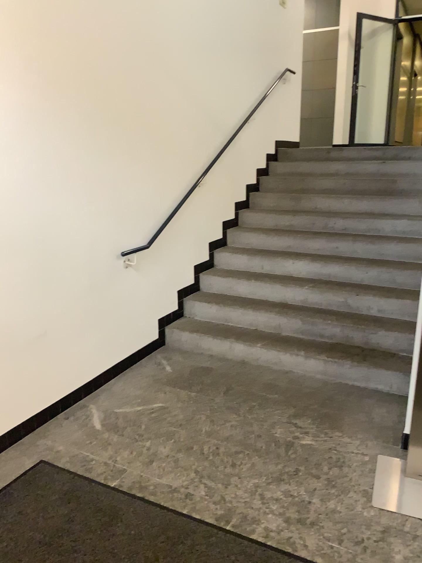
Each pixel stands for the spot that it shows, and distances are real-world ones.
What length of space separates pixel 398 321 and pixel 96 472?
2355 mm

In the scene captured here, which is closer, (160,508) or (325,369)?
(160,508)

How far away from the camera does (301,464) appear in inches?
93.2

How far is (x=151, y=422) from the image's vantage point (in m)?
2.76

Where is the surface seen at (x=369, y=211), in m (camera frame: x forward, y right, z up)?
(4.59, 1.56, 0.63)

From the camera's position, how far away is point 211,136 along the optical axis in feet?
14.1

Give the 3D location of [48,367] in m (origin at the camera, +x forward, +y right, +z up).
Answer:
(2.75, -0.95, -0.54)

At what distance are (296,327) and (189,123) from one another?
6.19ft

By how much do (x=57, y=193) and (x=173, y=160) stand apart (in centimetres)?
130

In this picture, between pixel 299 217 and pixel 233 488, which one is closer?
pixel 233 488

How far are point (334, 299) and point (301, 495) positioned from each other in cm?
189

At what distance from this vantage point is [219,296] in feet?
13.4

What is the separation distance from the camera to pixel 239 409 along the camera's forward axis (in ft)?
9.50

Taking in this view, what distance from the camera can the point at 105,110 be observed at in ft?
9.64

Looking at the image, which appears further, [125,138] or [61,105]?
[125,138]

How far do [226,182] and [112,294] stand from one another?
2.03 meters

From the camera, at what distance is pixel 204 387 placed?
3188mm

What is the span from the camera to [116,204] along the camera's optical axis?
3.14m

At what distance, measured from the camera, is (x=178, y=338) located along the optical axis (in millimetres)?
3779

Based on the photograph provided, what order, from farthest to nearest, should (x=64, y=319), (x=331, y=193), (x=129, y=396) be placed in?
(x=331, y=193) → (x=129, y=396) → (x=64, y=319)

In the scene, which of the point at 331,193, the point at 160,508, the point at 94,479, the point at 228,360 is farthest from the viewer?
the point at 331,193

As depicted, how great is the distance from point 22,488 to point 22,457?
25cm

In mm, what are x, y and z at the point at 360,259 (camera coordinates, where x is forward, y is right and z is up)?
(4062, 1303, 137)
